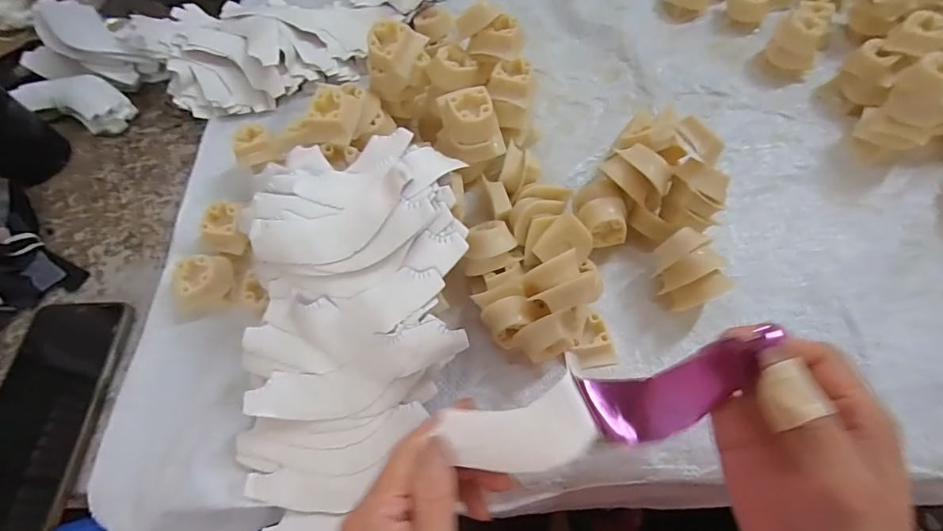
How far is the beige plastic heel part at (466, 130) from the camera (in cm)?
33.3
